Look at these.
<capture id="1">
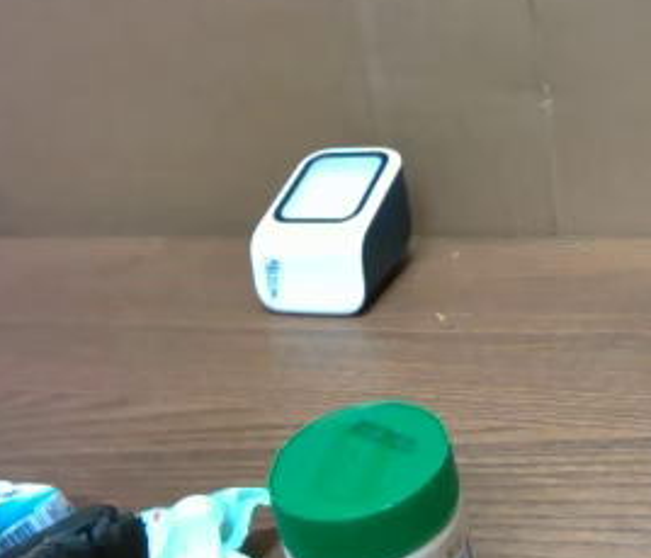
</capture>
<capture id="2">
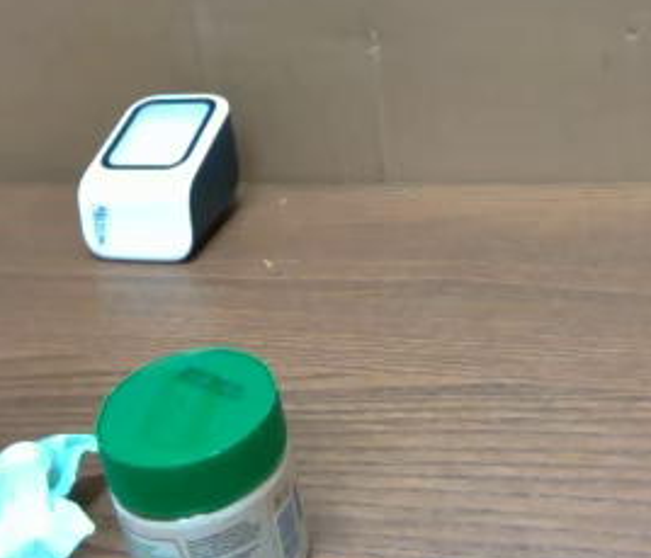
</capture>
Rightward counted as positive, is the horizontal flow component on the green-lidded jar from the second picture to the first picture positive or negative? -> positive
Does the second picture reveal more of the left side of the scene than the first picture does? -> no
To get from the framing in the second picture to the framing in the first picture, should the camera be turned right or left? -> left
